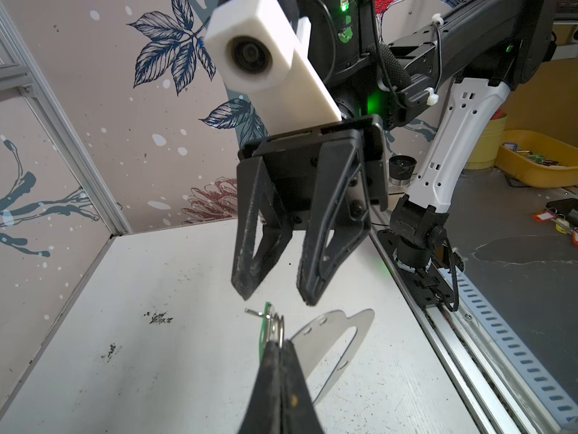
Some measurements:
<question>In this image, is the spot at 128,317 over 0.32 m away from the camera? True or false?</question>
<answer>True</answer>
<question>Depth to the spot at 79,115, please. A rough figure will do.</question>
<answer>57 cm</answer>
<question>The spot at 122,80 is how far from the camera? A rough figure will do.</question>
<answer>53 cm</answer>
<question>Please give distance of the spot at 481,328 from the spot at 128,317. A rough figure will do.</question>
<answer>66 cm</answer>
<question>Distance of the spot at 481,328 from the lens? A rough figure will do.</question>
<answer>43 cm</answer>
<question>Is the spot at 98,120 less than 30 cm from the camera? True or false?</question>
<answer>False</answer>
